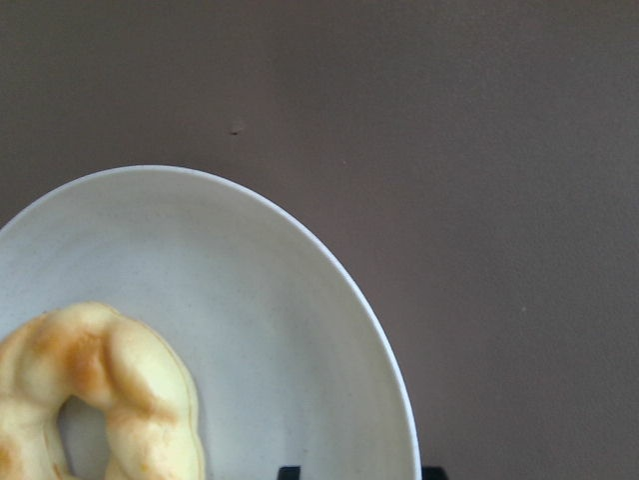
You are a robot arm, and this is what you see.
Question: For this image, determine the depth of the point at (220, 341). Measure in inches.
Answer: About 6.8 in.

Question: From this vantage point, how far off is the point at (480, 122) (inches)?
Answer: About 6.2 in.

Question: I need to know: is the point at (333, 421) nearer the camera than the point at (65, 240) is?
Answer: Yes.

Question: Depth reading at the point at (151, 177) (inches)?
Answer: About 6.7 in.

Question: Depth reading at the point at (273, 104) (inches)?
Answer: About 7.1 in.

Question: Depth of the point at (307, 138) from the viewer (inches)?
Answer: About 6.9 in.

